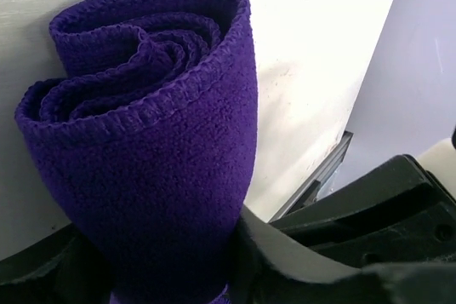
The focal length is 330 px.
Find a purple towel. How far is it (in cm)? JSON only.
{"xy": [142, 140], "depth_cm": 6.8}
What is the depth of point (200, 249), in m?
0.095
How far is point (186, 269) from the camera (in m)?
0.098
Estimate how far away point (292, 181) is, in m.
0.454
